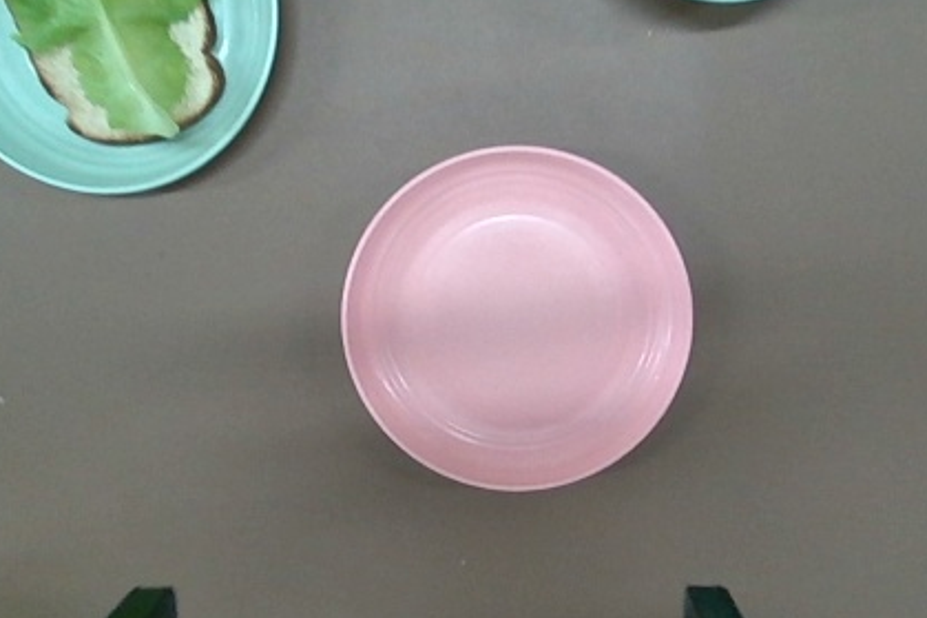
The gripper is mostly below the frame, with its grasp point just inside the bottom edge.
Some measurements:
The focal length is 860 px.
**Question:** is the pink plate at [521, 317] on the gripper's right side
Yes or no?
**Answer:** Yes

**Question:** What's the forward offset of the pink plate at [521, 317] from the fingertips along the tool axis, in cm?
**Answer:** 34.5 centimetres

